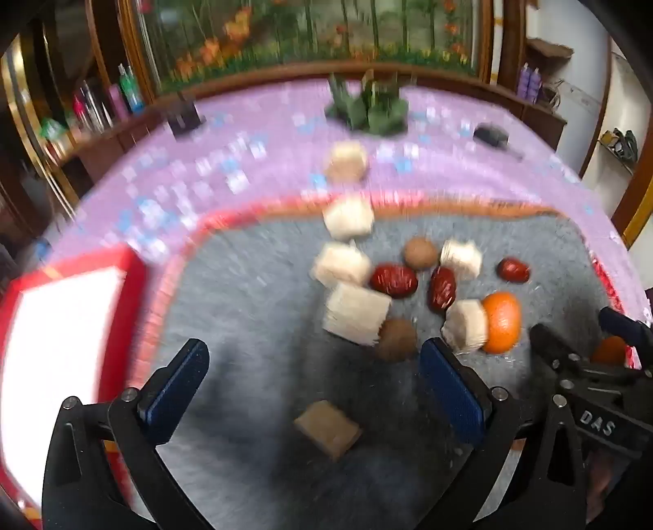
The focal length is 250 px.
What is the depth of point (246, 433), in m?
0.103
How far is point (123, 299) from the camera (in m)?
0.134
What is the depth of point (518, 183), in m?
0.216
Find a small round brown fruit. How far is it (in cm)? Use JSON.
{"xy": [420, 252], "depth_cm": 14.3}
